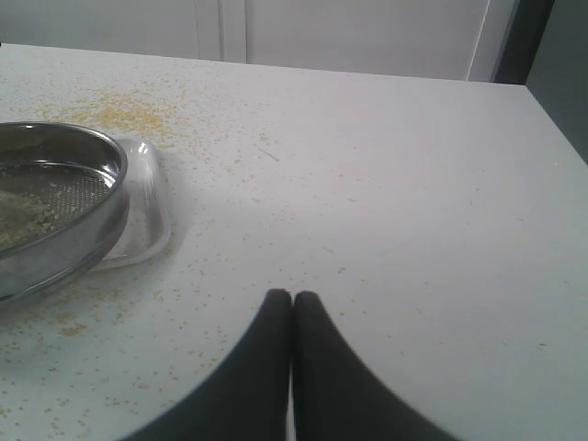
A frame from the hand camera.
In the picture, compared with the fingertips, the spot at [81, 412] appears lower.
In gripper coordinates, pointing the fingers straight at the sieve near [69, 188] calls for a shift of 196 mm to the left and 61 mm down.
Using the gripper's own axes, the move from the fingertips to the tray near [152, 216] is 120 mm to the left, 80 mm down and 269 mm forward.
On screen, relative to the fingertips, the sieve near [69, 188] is higher.
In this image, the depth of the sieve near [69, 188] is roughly 410 mm.
